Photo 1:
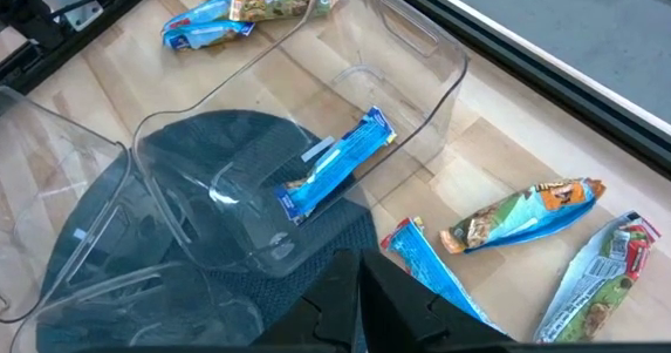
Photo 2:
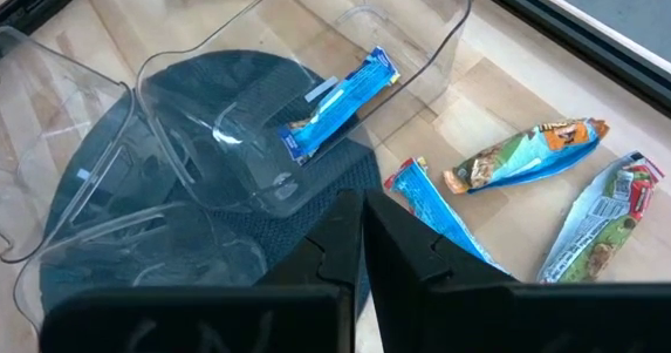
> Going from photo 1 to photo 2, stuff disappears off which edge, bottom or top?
top
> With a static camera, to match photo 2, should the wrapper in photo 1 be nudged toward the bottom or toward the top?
toward the top
